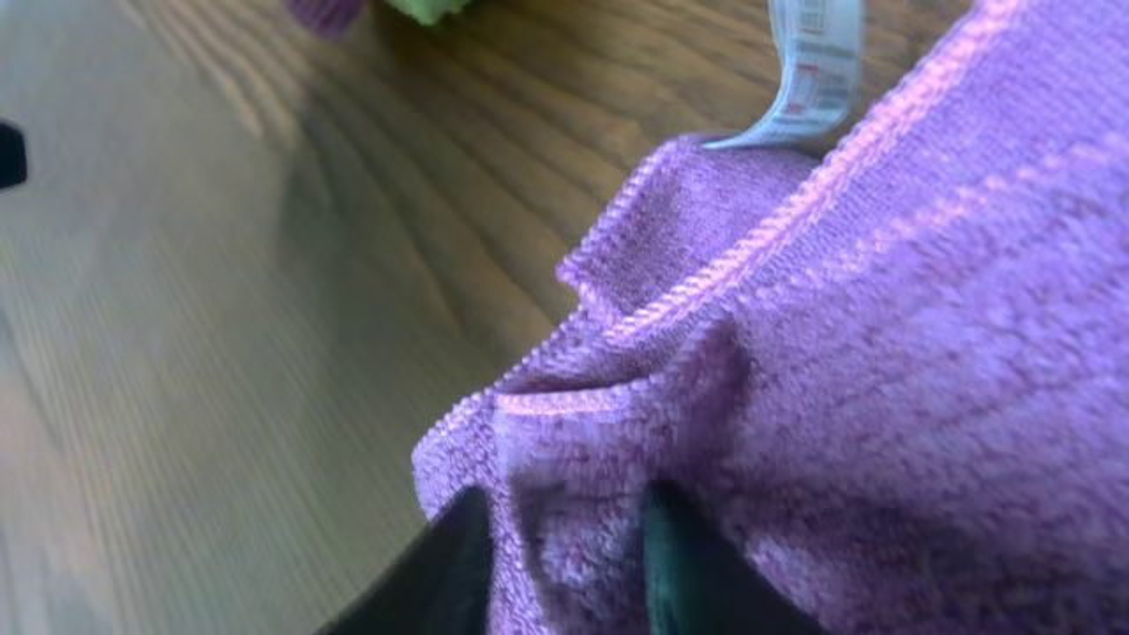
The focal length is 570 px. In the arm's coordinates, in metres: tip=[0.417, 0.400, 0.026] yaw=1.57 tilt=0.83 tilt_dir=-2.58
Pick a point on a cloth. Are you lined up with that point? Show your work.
Cloth: at (837, 353)
Spot straight below the gripper: (590, 519)
Gap right in the image ≈ 0.043 m
Gap up in the image ≈ 0.029 m
Image right, in the arm's axes = (cos(yaw), sin(yaw)) = (cos(1.57), sin(1.57)) = (0.001, 1.000)
Image up, in the arm's axes = (-sin(yaw), cos(yaw)) = (-1.000, 0.001)
Move = gap right × image right + gap up × image up = 0.043 × (0.001, 1.000) + 0.029 × (-1.000, 0.001) = (-0.029, 0.043) m
Target = tip + move = (0.417, 0.400) + (-0.029, 0.043) = (0.388, 0.443) m
Length of the move = √((-0.029)² + 0.043²) = 0.052 m
Lined up (within 0.02 m)? 0.052 ≥ 0.02, so no
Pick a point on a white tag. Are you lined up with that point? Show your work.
White tag: at (817, 25)
Spot straight below the gripper: (590, 519)
Gap right in the image ≈ 0.046 m
Gap up in the image ≈ 0.095 m
Image right, in the arm's axes = (cos(yaw), sin(yaw)) = (cos(1.57), sin(1.57)) = (0.001, 1.000)
Image up, in the arm's axes = (-sin(yaw), cos(yaw)) = (-1.000, 0.001)
Move = gap right × image right + gap up × image up = 0.046 × (0.001, 1.000) + 0.095 × (-1.000, 0.001) = (-0.095, 0.046) m
Target = tip + move = (0.417, 0.400) + (-0.095, 0.046) = (0.322, 0.446) m
Length of the move = √((-0.095)² + 0.046²) = 0.106 m
Lined up (within 0.02 m)? 0.106 ≥ 0.02, so no
